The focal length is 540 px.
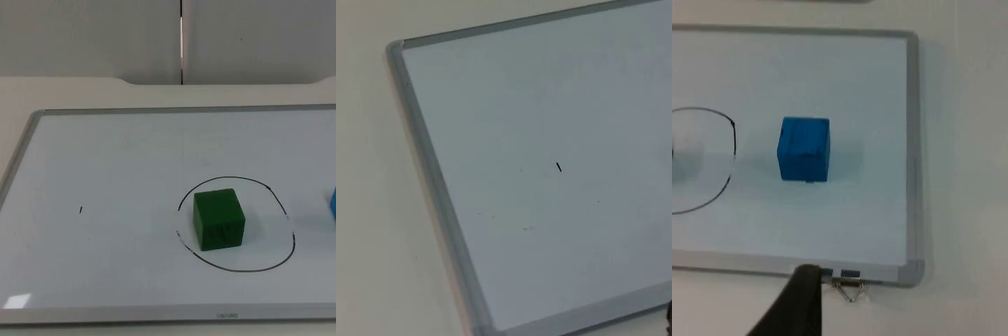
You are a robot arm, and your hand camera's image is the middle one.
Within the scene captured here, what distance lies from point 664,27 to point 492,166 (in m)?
0.30

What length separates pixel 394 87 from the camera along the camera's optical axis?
0.58 metres

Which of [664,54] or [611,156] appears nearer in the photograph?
[611,156]

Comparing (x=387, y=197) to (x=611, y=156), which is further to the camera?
(x=611, y=156)

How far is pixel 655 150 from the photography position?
52.4 centimetres

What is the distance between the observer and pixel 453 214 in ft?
1.54

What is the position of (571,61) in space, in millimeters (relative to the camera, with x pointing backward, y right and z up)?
(-614, 75, 119)

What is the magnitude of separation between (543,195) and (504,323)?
130 millimetres

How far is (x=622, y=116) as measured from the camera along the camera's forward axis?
556mm

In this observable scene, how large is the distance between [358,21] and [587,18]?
27.8 centimetres

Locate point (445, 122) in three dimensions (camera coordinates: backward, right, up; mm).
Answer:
(-547, -59, 46)

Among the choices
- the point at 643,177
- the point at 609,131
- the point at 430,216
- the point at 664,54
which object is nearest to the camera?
the point at 430,216

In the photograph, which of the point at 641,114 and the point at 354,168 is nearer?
the point at 354,168

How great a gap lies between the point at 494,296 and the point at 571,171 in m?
0.15

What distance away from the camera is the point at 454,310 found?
1.346 feet

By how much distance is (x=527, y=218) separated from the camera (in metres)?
0.47

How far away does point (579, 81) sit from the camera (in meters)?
0.59

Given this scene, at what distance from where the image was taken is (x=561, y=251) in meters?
0.45

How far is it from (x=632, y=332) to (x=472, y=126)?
251mm

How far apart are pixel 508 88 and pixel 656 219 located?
0.21 m

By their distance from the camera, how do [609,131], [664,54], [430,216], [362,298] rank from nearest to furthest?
[362,298] < [430,216] < [609,131] < [664,54]

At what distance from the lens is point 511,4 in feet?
2.29

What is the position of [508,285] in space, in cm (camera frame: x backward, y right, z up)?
(-42.4, 0.4, -9.3)
